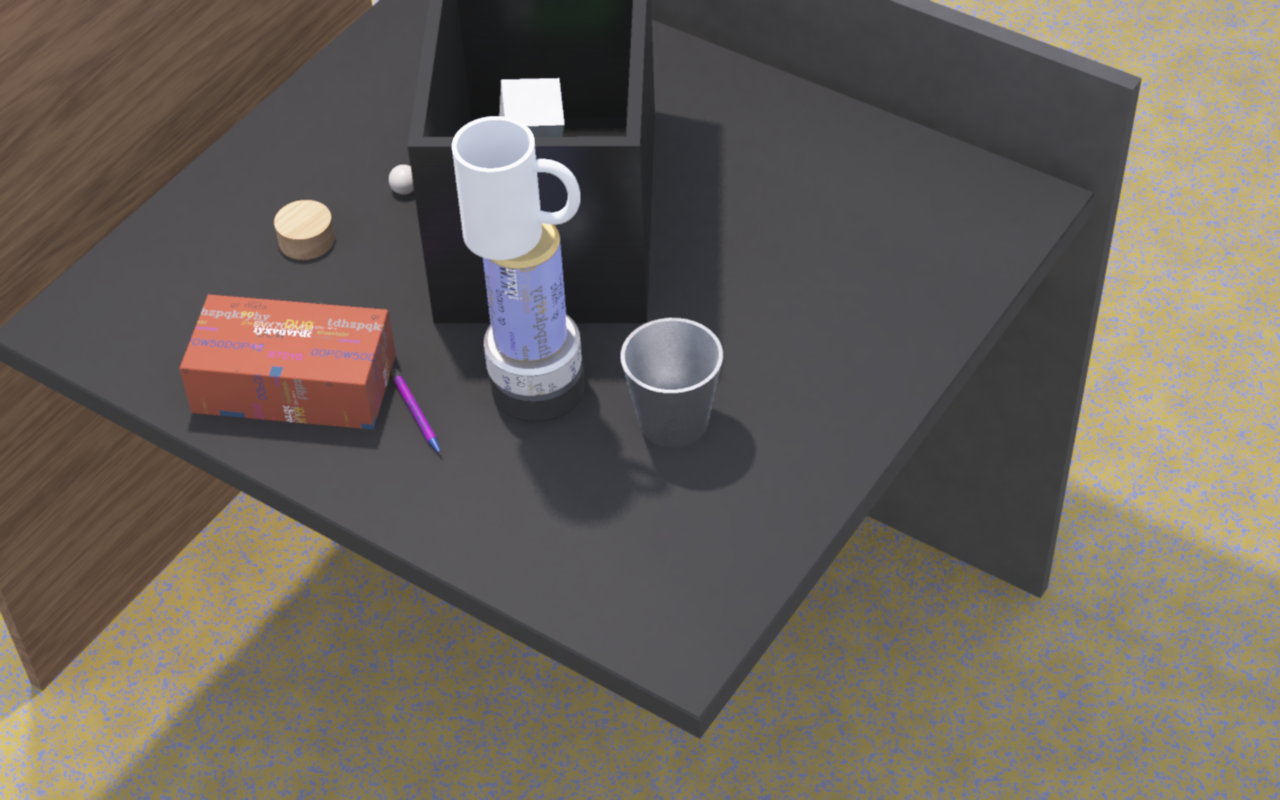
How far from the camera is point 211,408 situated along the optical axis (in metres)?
1.946

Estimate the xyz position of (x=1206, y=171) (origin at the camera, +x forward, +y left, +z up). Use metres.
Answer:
(3.132, -0.821, 0.331)

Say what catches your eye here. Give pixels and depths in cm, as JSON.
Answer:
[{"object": "cylinder", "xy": [304, 229], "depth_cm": 207.2}, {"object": "cup", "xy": [672, 367], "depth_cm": 192.7}]

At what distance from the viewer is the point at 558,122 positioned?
200.4cm

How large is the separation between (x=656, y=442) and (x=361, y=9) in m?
0.906

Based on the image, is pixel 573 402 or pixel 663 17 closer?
pixel 573 402

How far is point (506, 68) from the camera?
2.160 m

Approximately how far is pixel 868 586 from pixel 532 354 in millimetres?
902

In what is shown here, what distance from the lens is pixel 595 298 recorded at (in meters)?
1.990

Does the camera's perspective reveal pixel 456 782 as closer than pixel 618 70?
No

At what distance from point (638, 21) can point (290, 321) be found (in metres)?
0.416

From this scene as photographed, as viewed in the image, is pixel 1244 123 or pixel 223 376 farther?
pixel 1244 123

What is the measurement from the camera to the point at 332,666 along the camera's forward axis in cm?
259.9

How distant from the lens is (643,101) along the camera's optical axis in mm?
1923

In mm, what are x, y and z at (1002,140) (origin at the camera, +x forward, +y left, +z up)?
(2173, -365, 261)

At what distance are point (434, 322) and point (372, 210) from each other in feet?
0.562

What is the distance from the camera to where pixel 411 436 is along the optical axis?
1.929 m

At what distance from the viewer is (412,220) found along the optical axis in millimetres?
2116
